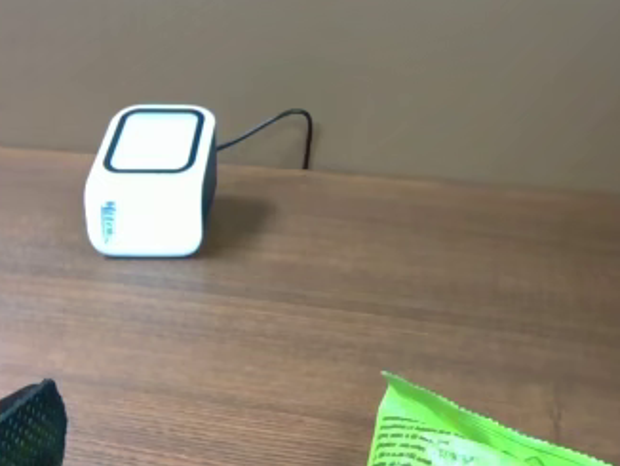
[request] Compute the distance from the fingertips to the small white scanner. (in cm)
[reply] Around 40.4 cm, I'd say.
